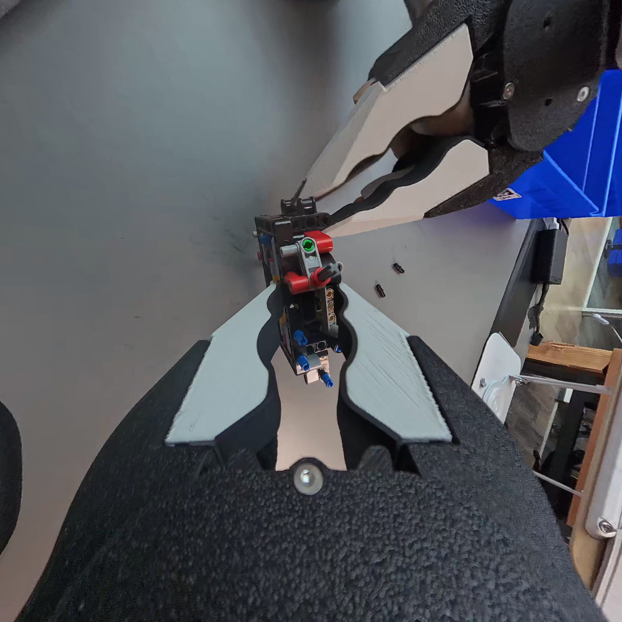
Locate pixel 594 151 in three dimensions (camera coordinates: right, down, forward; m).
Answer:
(0.417, -0.235, 0.384)

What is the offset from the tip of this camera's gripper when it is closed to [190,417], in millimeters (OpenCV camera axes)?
(-31, 42, -85)

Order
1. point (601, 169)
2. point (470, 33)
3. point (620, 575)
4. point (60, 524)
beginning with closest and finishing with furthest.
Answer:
point (470, 33), point (60, 524), point (620, 575), point (601, 169)

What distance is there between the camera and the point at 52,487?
157mm

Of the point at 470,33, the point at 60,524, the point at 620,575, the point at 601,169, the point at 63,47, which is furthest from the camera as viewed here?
the point at 601,169

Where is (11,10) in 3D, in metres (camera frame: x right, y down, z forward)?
(-0.149, -0.149, 0.130)

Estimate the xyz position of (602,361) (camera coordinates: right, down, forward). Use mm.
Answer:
(2090, 361, 1870)

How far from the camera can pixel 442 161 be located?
135 mm

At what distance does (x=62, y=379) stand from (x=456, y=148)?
0.254 m

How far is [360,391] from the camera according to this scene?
0.075 meters

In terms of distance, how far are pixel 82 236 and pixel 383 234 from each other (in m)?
0.254

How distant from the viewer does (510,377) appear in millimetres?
485

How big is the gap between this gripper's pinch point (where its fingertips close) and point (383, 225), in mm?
54

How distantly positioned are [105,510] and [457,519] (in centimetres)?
6.6

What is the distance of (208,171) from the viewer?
0.185 meters

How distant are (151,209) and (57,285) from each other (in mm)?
69

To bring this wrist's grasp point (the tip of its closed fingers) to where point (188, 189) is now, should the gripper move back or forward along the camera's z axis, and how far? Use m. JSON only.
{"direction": "forward", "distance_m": 0.027}

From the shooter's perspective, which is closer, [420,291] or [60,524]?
[60,524]

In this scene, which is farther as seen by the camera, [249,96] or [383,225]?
[249,96]

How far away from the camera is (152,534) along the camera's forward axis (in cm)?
4.4

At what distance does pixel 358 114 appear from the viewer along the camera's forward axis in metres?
0.119

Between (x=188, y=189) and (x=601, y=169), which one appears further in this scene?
(x=601, y=169)

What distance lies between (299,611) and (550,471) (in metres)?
1.902

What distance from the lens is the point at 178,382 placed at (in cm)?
7.7

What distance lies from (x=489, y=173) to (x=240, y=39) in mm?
196

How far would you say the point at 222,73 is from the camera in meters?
0.184

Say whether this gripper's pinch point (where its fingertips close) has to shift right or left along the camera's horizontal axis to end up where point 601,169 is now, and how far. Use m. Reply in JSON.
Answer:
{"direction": "right", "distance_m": 0.418}
